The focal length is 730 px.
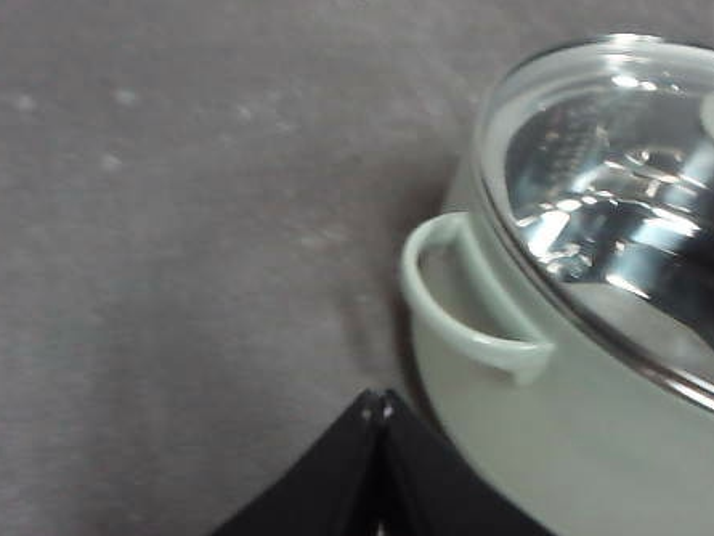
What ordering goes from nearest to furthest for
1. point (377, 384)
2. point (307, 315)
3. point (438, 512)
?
point (438, 512)
point (377, 384)
point (307, 315)

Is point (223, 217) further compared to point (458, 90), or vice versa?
point (458, 90)

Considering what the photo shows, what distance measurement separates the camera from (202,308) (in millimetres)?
397

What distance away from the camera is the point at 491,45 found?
2.064ft

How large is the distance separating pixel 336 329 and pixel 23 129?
0.249m

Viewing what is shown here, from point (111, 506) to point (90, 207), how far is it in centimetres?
18.9

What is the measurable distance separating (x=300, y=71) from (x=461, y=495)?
0.510 metres

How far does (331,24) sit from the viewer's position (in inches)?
24.39

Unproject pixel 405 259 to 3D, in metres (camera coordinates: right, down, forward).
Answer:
(0.018, -0.003, 0.272)

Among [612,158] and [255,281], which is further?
[255,281]

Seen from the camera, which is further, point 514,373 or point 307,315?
point 307,315

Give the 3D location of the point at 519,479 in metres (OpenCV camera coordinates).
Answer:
(0.066, 0.087, 0.298)

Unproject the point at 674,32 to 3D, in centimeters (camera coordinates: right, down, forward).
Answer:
(30.2, -22.4, 68.7)

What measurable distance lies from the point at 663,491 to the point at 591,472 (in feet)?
0.084

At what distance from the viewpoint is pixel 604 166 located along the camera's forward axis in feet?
1.284

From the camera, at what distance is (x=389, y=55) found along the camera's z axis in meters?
0.598

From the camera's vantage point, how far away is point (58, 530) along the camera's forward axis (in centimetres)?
30.9

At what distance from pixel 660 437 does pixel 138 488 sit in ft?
0.716

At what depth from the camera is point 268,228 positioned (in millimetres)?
446

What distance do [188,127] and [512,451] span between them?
321 millimetres

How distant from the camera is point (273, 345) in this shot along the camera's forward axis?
38.7 centimetres

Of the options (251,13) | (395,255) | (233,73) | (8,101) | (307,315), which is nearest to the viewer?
(307,315)

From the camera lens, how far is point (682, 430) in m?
0.234
